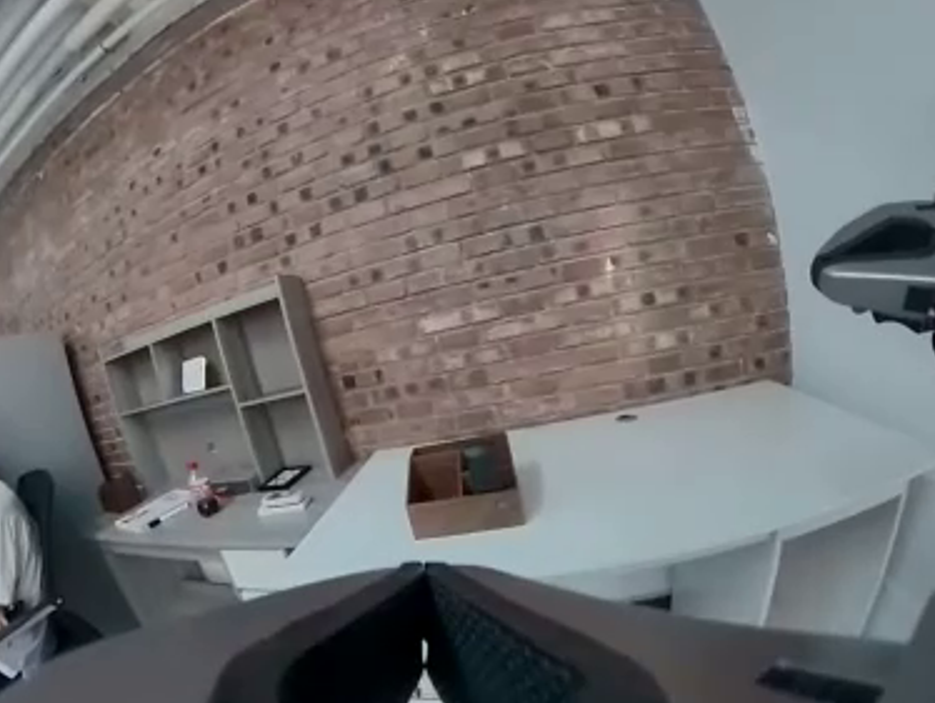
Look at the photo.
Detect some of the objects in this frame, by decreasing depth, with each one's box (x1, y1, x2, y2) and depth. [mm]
grey shelf unit: [105, 278, 352, 490], 1213 mm
white card: [182, 358, 208, 393], 1176 mm
white book: [260, 493, 312, 515], 905 mm
brown cardboard box: [408, 433, 525, 540], 612 mm

